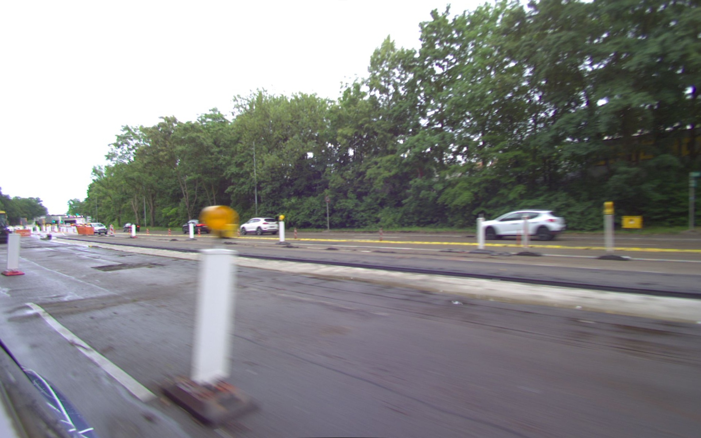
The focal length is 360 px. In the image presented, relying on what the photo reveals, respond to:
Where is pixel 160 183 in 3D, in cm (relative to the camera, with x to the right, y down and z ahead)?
(-3121, -567, 6154)

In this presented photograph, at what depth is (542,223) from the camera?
18.0 metres

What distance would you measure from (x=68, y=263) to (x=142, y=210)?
62771mm

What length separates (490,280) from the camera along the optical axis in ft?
26.5

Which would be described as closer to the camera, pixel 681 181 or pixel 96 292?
pixel 96 292

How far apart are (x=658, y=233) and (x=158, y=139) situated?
51119 millimetres

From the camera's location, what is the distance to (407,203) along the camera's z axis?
28415mm

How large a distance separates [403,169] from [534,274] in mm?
22644

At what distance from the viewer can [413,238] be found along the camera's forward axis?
2201 cm

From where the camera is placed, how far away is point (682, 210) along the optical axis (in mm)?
18692

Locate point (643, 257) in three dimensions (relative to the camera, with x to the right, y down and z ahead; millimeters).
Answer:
(8467, 1084, 10348)

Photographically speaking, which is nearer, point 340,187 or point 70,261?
point 70,261

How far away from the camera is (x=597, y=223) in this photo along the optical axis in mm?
20082

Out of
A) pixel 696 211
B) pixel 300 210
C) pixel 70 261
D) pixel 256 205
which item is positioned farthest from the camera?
pixel 256 205

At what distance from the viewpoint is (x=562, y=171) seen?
2647cm

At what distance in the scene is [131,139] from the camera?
62979 millimetres

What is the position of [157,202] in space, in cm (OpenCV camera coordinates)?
(-3068, -249, 5965)

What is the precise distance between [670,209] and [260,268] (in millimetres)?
21618

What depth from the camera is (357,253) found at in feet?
45.4

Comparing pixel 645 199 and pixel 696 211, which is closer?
pixel 696 211

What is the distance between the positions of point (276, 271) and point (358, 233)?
1889 cm

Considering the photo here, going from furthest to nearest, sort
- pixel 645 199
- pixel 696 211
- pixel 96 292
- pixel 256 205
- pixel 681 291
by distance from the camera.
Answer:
pixel 256 205, pixel 645 199, pixel 696 211, pixel 96 292, pixel 681 291

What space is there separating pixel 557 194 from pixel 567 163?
8411 millimetres
